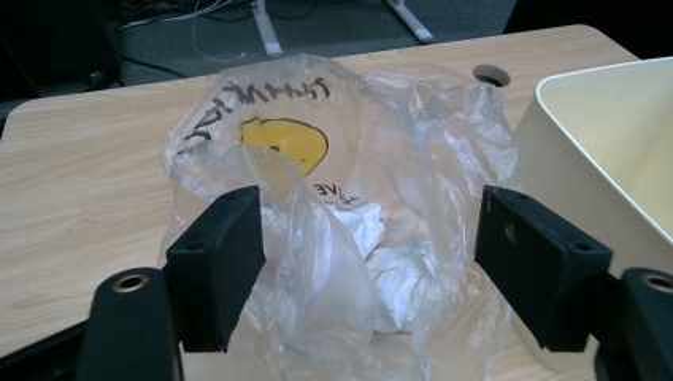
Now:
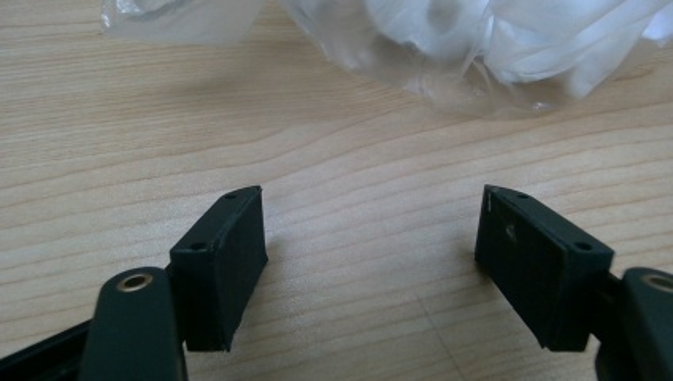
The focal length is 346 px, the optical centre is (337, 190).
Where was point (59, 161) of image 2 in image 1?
out of view
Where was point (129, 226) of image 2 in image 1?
out of view
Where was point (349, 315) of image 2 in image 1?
out of view
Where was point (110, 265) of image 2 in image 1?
out of view
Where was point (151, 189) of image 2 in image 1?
out of view
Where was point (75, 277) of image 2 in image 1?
out of view
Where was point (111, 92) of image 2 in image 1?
hidden
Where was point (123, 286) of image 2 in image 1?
on the gripper
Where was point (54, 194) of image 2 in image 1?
out of view
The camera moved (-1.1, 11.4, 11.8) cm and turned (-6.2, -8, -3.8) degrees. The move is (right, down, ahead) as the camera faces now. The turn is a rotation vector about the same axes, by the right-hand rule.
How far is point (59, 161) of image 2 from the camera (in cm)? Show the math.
In image 1: out of view, so can't triangulate
Depth ≈ 12.5 cm
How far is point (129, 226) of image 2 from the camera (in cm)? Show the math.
In image 1: out of view, so can't triangulate
Depth ≈ 11.2 cm
